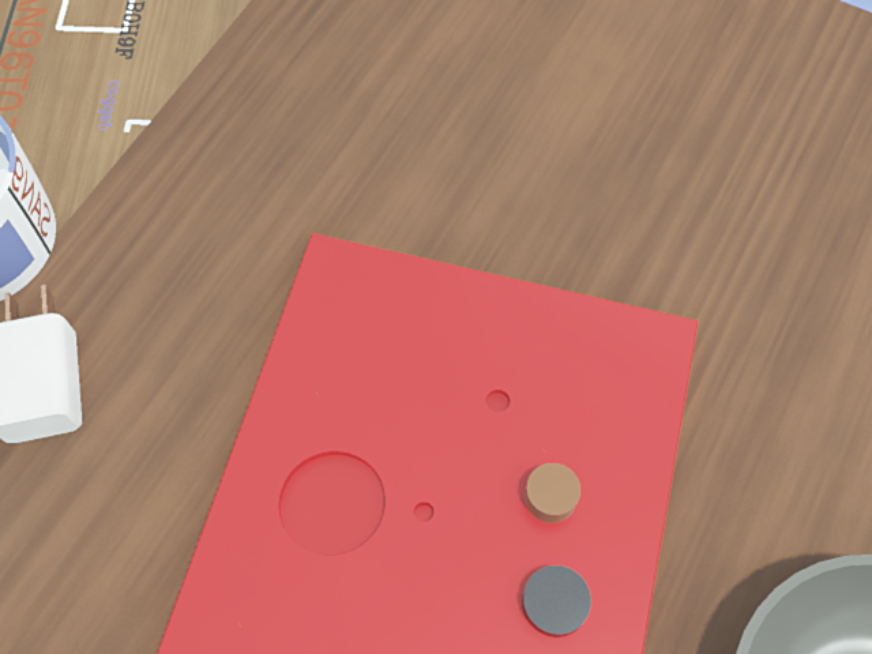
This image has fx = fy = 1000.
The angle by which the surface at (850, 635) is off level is 21 degrees.
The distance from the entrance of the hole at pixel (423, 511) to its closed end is 0.4cm.
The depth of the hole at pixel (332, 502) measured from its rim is 0.4cm.
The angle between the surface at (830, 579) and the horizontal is 62 degrees.
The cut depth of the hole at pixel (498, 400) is 0.3cm.
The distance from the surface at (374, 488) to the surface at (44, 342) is 12.1cm.
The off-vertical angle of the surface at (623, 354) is 90 degrees.
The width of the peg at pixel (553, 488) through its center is 1.7cm.
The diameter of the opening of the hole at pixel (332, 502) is 3.5cm.
